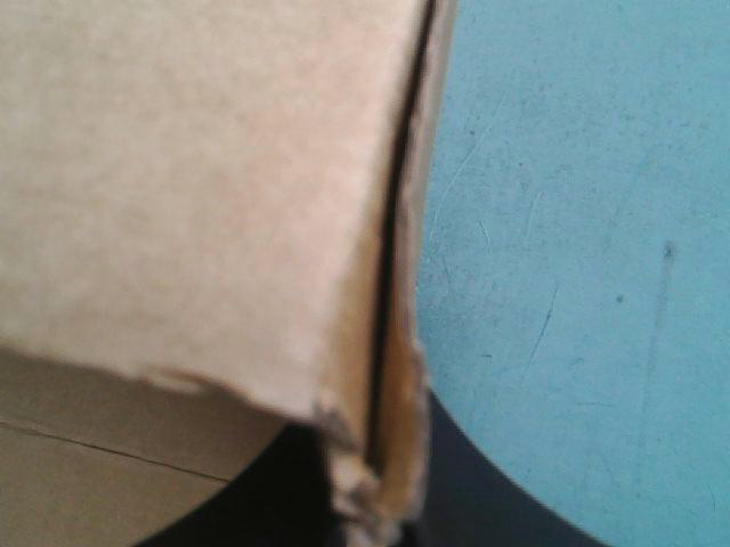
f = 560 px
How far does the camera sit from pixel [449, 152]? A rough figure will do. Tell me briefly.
Approximately 307 mm.

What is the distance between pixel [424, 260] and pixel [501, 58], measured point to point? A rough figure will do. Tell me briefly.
The distance is about 124 mm.

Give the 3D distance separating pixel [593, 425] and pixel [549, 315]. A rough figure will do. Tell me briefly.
I get 56 mm.

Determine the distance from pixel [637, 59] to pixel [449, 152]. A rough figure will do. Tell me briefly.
roughly 119 mm

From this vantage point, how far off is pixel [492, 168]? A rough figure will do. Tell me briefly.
Close to 305 mm.

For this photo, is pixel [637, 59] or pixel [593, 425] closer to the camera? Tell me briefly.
Pixel [593, 425] sits closer.

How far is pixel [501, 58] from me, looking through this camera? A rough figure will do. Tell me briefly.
Estimated at 319 mm.

